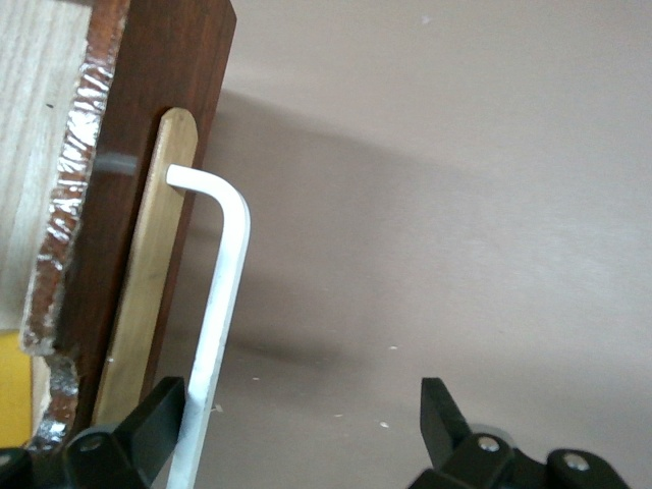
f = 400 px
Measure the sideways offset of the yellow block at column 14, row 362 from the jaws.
Close to 13.1 cm to the left.
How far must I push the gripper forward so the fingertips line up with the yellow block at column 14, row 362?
Still 1.3 cm.
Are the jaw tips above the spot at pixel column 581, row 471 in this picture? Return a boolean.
True.
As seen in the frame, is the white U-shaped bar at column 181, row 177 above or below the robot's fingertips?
The white U-shaped bar at column 181, row 177 appears above the robot's fingertips in the frame.
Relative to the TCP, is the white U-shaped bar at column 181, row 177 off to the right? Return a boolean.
false
